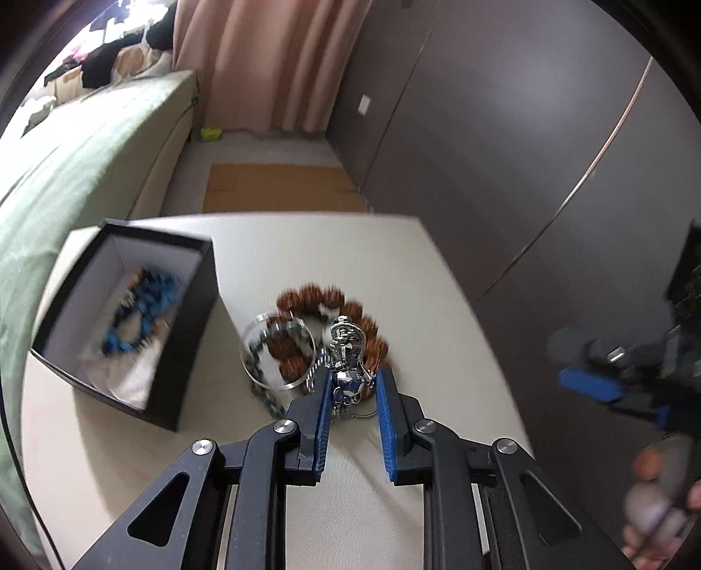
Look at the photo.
From where this photo was taken, how far away is the spot at pixel [258, 405]? [centimetres] Answer: About 16.0 centimeters from the camera.
The spot at pixel [221, 278] vs the spot at pixel [181, 383]: how much deeper into the scene is the first? [centimetres] Answer: The spot at pixel [221, 278] sits 6.7 centimeters further back.
How far from the camera would you say the spot at pixel [531, 356] is? [centimetres] Answer: Looks like 50.2 centimeters.
Identify the one closer to the camera: the spot at pixel [253, 93] or the spot at pixel [457, 336]. Answer: I'd say the spot at pixel [457, 336].
What is the depth value of the spot at pixel [433, 98]? [centimetres] Answer: The depth is 64.3 centimeters.
Estimate how far the spot at pixel [433, 98] lies from the spot at pixel [258, 405] in the physical scene. [centimetres] Answer: Roughly 91.7 centimeters.
